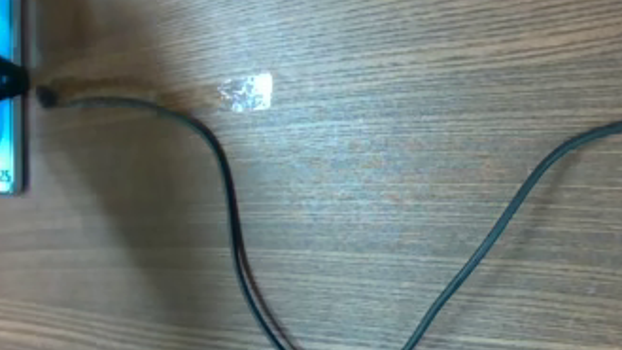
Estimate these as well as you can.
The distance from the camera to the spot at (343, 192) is 11.9 inches.
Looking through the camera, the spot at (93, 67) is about 16.0 inches away.
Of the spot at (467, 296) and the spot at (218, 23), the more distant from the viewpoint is the spot at (218, 23).
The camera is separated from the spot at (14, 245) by 18.0 inches.
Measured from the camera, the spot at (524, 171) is 9.9 inches away.
